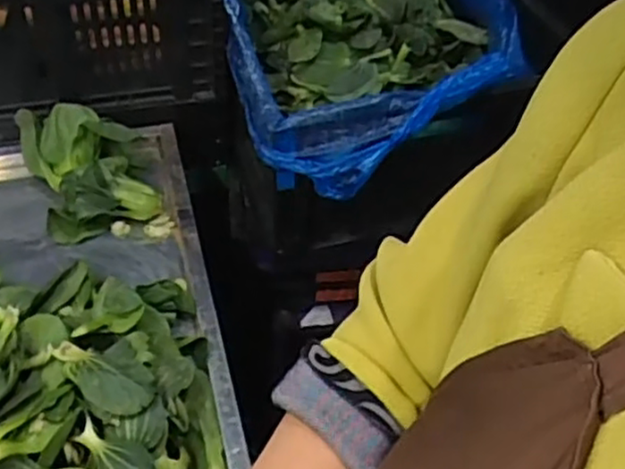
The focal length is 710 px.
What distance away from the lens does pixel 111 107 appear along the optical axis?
89.0cm

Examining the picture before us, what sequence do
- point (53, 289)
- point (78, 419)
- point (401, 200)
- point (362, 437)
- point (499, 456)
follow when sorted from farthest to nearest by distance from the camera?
point (401, 200) → point (53, 289) → point (78, 419) → point (362, 437) → point (499, 456)

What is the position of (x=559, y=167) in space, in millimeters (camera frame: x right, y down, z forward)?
(91, -25, 268)

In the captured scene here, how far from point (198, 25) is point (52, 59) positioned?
177 millimetres

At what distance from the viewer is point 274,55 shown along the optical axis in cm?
91.9

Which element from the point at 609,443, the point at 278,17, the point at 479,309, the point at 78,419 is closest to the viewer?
the point at 609,443

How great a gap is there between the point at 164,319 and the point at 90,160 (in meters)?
0.236

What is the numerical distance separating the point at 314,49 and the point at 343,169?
237 mm

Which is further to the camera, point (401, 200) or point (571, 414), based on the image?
point (401, 200)

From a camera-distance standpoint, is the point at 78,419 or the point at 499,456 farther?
the point at 78,419

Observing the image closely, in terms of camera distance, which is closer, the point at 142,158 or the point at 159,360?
the point at 159,360

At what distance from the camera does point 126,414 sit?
1.910 ft

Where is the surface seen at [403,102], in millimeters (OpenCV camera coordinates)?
(97, -141, 763)

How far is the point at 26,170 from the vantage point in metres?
0.853

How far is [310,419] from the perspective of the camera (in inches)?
14.36

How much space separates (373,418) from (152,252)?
0.480 m

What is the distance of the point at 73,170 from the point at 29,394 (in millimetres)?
286

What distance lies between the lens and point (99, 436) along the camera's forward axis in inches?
22.56

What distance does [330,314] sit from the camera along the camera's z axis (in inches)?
41.47

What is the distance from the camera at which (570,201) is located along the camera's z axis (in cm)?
23.6

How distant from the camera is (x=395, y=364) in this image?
14.80 inches

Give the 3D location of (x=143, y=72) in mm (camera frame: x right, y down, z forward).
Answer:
(-209, -200, 871)

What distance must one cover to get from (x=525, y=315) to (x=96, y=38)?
2.324 feet
